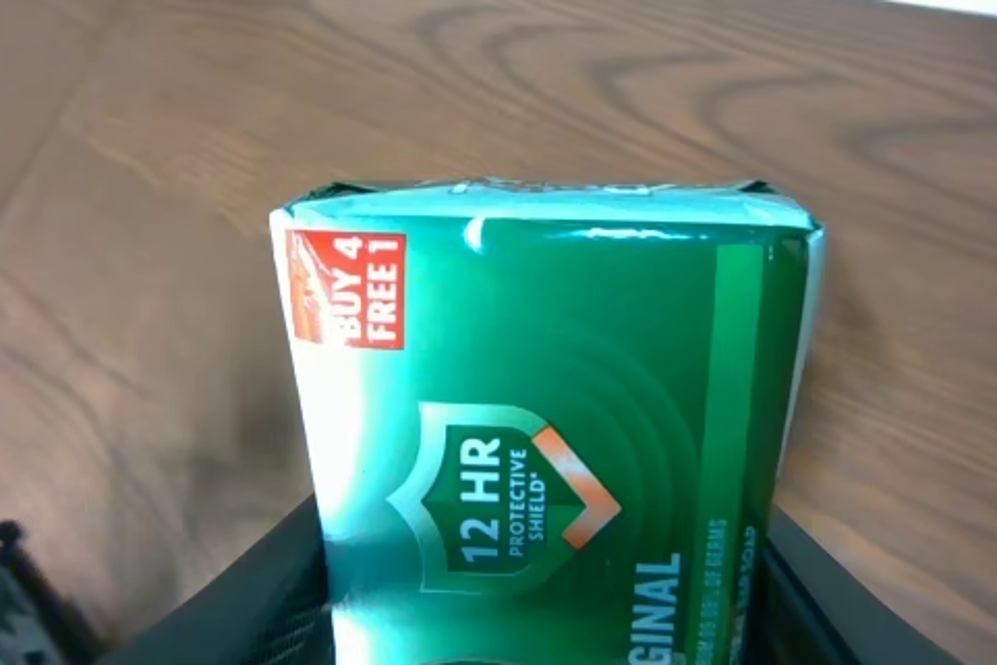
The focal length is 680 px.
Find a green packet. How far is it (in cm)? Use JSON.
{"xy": [550, 332], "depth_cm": 6.3}
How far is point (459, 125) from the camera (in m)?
0.577
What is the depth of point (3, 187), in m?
0.869
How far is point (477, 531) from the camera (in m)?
0.068
